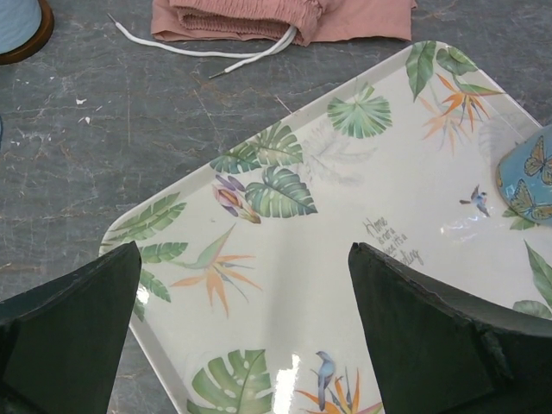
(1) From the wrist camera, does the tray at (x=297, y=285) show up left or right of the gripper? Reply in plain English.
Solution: Relative to my fingers, the tray at (x=297, y=285) is on my right.
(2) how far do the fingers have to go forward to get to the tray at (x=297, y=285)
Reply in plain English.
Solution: Counting only the direction the gripper points, the tray at (x=297, y=285) is ahead of the jaw tips by 7.5 centimetres.
